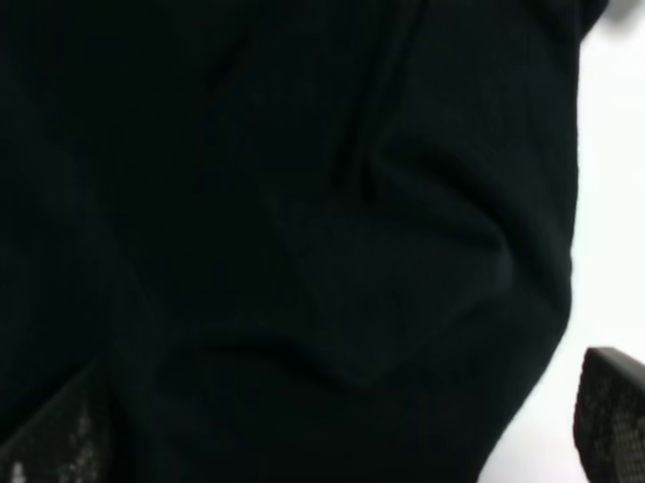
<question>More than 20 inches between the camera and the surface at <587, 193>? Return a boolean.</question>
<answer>False</answer>
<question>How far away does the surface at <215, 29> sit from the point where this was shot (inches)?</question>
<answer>About 6.8 inches.</answer>
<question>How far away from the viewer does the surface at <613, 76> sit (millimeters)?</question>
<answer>Roughly 217 millimeters.</answer>
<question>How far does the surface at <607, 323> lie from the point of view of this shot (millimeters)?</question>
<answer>It's about 234 millimeters away.</answer>
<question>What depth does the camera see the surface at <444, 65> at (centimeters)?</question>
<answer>Approximately 18.3 centimeters.</answer>
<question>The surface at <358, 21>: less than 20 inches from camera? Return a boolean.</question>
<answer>True</answer>
